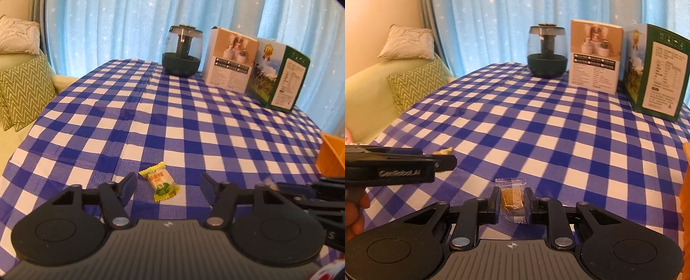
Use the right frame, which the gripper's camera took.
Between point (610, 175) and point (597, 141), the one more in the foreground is point (610, 175).
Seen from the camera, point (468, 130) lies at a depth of 30.0 cm.
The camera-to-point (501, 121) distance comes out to 31.2 cm.
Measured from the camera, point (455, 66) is 124.1 cm away.
